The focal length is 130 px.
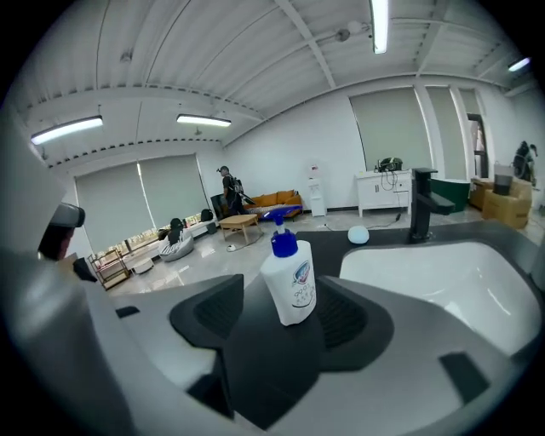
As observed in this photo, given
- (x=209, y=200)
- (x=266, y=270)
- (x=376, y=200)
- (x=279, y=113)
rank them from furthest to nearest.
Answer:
(x=209, y=200) > (x=279, y=113) > (x=376, y=200) > (x=266, y=270)

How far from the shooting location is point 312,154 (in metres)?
2.82

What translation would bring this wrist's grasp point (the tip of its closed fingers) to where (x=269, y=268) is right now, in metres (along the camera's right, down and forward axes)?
(-0.003, 0.010, 0.034)

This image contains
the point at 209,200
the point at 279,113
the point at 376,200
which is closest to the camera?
the point at 376,200

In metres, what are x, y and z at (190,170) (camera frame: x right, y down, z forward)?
(-2.686, -1.334, 3.386)

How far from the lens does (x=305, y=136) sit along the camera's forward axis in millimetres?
2756

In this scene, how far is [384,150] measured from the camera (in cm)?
204.3

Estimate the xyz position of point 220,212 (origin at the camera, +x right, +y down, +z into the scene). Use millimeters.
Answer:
(-1662, -48, 3512)

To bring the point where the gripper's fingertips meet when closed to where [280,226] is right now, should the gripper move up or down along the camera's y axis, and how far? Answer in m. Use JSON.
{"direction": "up", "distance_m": 0.038}

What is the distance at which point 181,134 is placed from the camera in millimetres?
2643

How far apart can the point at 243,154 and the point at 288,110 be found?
1.89 meters

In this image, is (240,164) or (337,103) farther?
(240,164)

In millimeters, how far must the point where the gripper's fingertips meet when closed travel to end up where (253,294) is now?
185

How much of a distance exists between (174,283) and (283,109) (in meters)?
4.10

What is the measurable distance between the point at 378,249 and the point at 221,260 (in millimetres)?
2147

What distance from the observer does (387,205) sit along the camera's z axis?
1918 millimetres

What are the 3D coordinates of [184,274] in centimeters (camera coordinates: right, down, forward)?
(-150.3, 97.5, 168.4)

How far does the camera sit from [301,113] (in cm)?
260.1

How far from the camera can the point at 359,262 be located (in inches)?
10.06

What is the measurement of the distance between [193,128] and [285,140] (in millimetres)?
2420

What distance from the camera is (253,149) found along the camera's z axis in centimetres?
357.4

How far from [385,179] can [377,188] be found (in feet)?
0.70

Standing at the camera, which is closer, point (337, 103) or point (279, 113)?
point (337, 103)

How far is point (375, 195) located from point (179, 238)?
4.31 m

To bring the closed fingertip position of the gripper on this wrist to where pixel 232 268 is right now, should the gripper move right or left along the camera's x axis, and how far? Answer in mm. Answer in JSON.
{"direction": "left", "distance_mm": 626}

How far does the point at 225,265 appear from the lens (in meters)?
1.77
